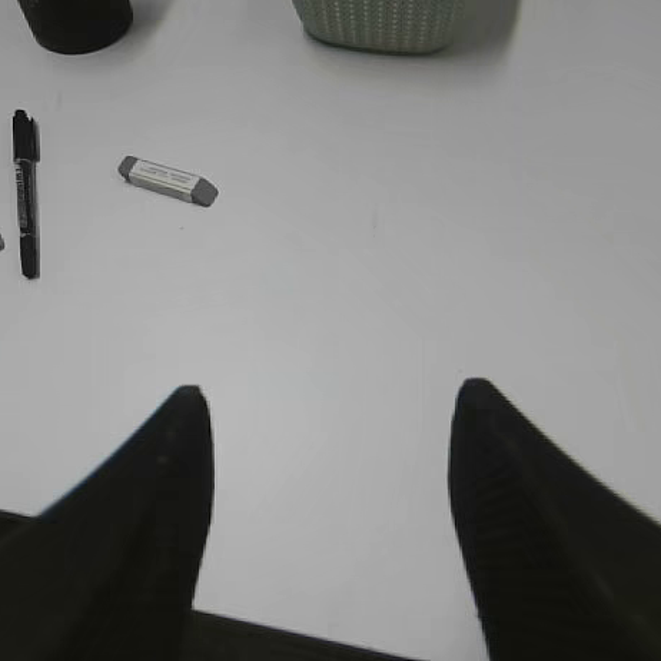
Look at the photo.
[request] Before grasping the basket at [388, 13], should you move the gripper right? Answer yes or no.
[reply] yes
[request] How far should you strafe to line up with the black pen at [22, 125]? Roughly is fine.
[reply] About 21 centimeters to the left.
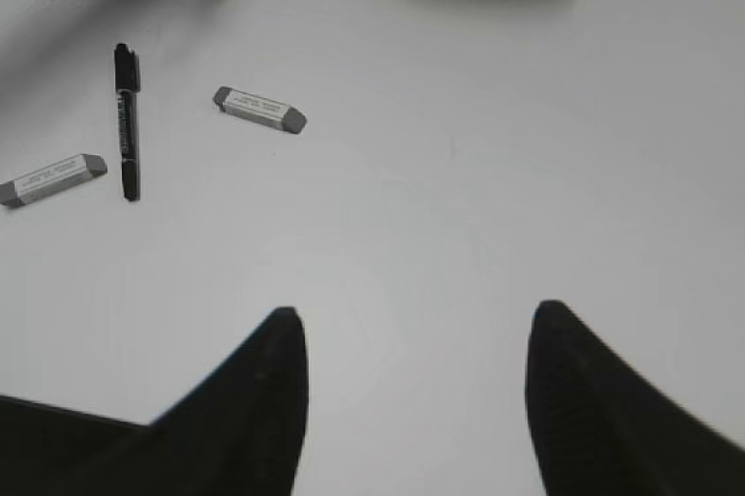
[request] Before grasping the black pen, should you move the gripper right? Answer yes or no.
[reply] no
